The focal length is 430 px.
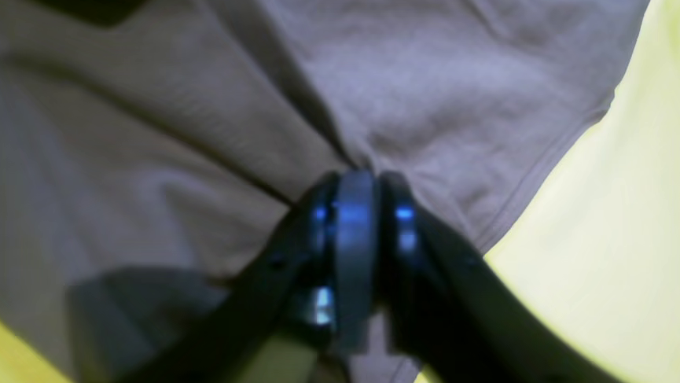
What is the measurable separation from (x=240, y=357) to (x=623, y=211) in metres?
0.249

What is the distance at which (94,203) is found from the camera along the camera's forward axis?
0.425ft

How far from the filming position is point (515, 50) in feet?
0.646

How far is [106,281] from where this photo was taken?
128 mm

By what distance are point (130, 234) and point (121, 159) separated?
2.3 centimetres

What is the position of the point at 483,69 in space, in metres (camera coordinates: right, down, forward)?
(0.063, -0.053, 0.188)

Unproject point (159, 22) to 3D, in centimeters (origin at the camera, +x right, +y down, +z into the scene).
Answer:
(-5.4, -5.1, 13.8)

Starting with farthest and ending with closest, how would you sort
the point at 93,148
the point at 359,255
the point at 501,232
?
the point at 501,232, the point at 93,148, the point at 359,255

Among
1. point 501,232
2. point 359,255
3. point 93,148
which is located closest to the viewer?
point 359,255

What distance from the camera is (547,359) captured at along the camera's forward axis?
0.058 metres

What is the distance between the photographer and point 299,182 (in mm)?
152

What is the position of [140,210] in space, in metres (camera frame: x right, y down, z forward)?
(-0.060, 0.006, 0.134)

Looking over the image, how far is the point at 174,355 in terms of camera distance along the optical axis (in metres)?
0.062

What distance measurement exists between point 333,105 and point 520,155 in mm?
96

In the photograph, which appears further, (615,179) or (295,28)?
(615,179)

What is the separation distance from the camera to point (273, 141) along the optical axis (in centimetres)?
15.1

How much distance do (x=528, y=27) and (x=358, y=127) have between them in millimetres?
103

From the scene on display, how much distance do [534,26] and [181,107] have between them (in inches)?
6.33

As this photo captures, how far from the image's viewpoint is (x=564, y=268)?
0.704ft

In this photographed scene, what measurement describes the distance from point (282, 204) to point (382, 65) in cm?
6.7

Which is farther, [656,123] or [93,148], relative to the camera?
[656,123]

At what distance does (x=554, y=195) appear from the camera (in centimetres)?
21.0
